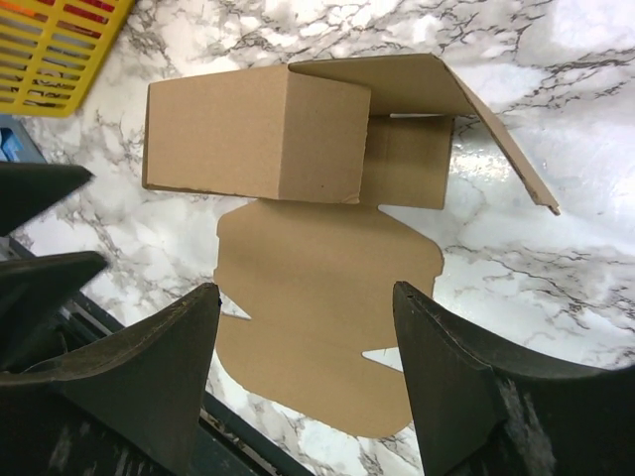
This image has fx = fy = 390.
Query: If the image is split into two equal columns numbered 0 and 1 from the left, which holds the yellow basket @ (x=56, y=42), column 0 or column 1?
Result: column 0
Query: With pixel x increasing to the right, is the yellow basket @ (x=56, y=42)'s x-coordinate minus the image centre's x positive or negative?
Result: negative
